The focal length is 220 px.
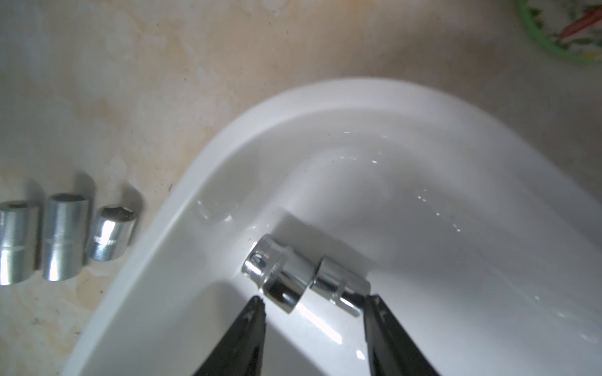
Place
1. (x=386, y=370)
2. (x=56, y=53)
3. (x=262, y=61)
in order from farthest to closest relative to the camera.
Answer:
(x=56, y=53)
(x=262, y=61)
(x=386, y=370)

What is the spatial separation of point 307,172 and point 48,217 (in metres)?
0.150

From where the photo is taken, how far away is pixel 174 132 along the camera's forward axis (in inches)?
4.83

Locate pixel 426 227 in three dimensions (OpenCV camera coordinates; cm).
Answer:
(5.9, 1.7, 10.2)

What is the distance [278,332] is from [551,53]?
0.575 feet

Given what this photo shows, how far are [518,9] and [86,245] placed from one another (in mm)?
240

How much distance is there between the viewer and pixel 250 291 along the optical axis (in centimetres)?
12.6

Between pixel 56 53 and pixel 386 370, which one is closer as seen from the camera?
pixel 386 370

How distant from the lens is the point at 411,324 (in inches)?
4.31

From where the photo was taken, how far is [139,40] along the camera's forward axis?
0.120 metres

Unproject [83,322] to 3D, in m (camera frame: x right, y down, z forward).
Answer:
(-0.145, 0.084, 0.152)

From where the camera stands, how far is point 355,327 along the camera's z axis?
0.378ft

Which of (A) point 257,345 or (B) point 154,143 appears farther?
(B) point 154,143

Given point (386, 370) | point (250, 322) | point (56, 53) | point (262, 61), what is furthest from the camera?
point (56, 53)

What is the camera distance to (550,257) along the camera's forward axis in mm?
96

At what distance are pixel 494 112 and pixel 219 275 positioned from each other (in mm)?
157

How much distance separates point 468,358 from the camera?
0.350ft

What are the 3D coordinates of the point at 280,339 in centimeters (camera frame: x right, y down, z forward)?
(-1.1, 7.9, 12.5)

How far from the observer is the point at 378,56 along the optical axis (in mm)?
99

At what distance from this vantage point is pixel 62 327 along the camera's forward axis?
157mm

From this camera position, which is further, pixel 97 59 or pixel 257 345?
pixel 97 59

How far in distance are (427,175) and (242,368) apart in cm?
10.5

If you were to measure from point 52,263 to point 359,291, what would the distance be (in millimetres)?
172
